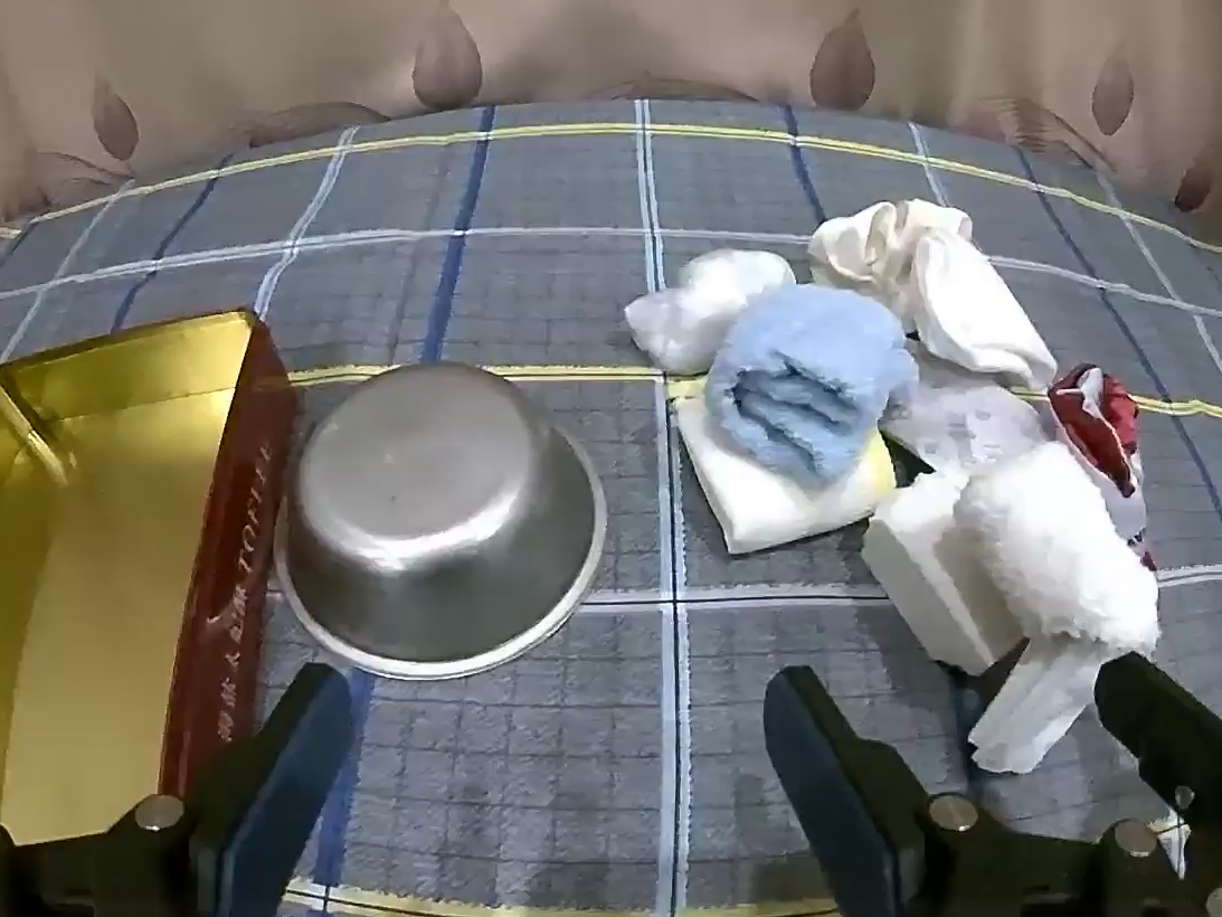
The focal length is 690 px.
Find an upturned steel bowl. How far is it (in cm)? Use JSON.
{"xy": [445, 518], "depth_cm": 20.8}
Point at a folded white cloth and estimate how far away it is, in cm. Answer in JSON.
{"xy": [773, 501], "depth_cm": 22.9}
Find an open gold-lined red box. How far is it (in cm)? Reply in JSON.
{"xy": [43, 563], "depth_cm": 24.6}
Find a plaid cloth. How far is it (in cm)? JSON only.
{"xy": [523, 786], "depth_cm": 19.5}
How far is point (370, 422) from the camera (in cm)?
23.0
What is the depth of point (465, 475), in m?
0.22
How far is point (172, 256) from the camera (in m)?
0.37
